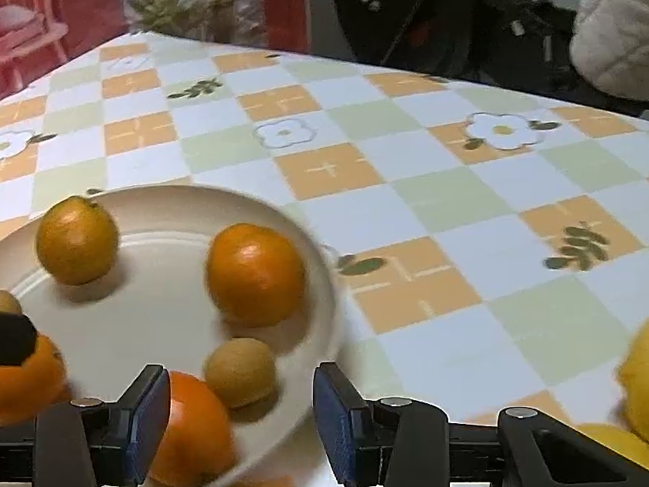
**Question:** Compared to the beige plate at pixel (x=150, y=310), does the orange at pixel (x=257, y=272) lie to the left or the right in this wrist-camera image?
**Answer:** right

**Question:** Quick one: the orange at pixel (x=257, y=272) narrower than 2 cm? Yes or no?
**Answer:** no

